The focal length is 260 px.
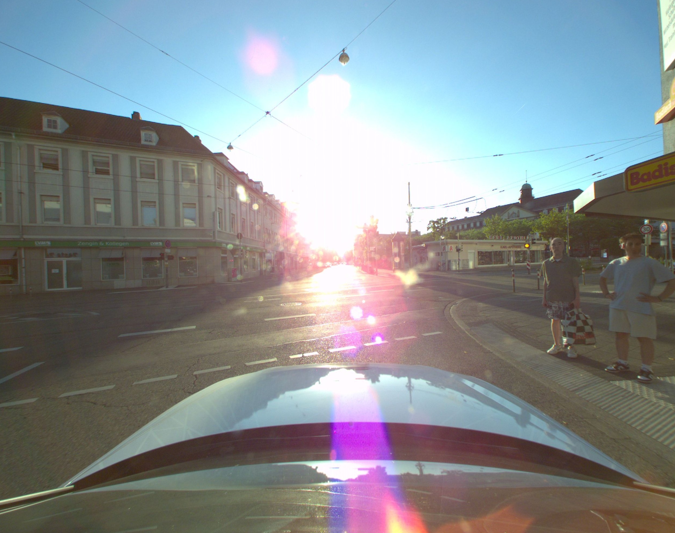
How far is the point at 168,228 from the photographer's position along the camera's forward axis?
880 inches

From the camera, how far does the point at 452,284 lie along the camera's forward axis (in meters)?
14.9

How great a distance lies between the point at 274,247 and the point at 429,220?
32.5 meters

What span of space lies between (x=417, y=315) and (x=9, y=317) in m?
13.4

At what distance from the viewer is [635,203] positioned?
7.10m

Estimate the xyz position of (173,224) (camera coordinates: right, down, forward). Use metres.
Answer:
(-13.80, -3.50, 22.52)

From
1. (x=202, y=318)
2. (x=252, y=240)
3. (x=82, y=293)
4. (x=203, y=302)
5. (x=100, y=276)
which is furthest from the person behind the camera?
(x=252, y=240)

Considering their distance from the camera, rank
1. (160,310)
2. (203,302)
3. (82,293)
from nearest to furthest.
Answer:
(160,310) → (203,302) → (82,293)

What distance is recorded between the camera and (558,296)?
403 cm

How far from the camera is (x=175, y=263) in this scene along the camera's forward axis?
2257 cm

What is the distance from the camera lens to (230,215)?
90.6 feet

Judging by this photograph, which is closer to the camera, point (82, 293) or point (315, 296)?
point (315, 296)

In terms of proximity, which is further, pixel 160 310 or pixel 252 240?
pixel 252 240

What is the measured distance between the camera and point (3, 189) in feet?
61.7

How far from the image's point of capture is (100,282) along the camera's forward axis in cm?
2075

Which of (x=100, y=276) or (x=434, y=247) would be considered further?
(x=434, y=247)

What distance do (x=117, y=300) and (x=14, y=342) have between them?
7.86 m

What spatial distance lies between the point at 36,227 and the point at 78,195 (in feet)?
11.2

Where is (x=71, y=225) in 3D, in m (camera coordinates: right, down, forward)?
(-19.71, -3.07, 20.11)

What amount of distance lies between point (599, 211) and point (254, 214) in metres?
33.2

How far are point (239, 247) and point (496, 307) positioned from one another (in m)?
25.9

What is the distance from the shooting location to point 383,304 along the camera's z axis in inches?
365

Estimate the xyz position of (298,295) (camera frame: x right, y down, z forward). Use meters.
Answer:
(-1.79, 1.31, 12.29)
